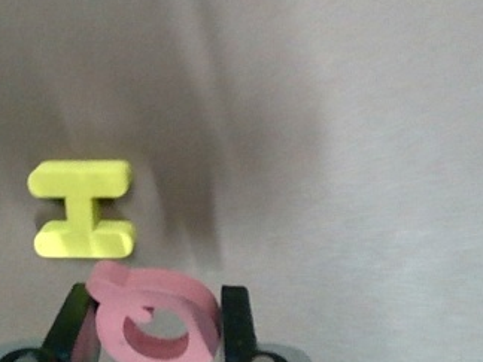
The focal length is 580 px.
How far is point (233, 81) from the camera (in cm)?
17.2
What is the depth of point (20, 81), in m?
0.178
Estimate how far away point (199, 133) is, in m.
0.176
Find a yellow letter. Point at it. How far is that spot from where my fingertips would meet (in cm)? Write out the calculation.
Where the fingertips would meet: pixel (159, 336), depth ≈ 16.4 cm
Yellow letter: pixel (81, 207), depth ≈ 17.5 cm
Forward = object depth − fingertip depth = 17.5 − 16.4 = 1.1 cm
Right of the fingertips ≈ -2.4 cm
Down from the fingertips ≈ -3.5 cm
Distance = √(forward² + right² + down²) = √(1.1² + (-2.4)² + (-3.5)²) = 4.4 cm
